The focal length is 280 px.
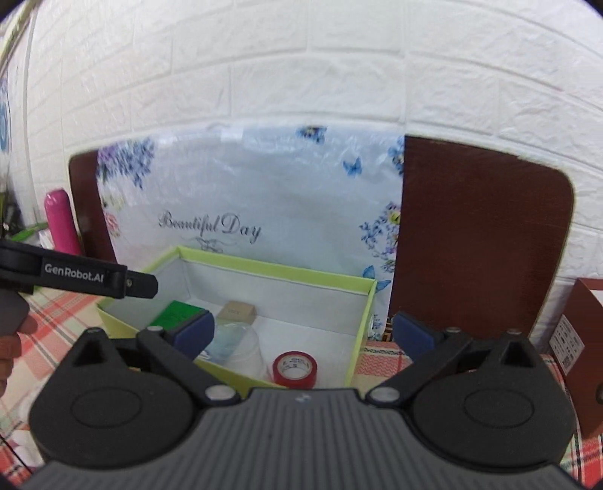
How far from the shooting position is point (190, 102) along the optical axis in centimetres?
31.9

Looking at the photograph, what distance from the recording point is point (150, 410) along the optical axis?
0.147ft

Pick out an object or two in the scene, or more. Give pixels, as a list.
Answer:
- clear plastic cup [237, 347]
- brown carton [588, 358]
- red tape roll [295, 368]

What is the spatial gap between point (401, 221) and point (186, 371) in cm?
25.7

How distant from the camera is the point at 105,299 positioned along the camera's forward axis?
0.260 m

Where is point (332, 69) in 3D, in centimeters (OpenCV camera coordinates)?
(3.2, -18.6, 25.6)

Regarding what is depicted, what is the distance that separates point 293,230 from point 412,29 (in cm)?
26.5

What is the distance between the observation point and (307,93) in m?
0.276

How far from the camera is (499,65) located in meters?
0.193

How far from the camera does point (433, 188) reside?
253mm

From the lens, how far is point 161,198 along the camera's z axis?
0.362m

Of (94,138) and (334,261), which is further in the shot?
(94,138)

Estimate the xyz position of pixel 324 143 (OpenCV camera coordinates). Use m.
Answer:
(0.023, -0.101, 0.270)

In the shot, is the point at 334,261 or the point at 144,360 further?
the point at 334,261

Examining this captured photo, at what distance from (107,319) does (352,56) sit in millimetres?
385

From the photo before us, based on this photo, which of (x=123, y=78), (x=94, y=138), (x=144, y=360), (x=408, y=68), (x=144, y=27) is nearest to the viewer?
(x=144, y=360)

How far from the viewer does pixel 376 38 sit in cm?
22.8

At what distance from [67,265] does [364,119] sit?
0.932 feet
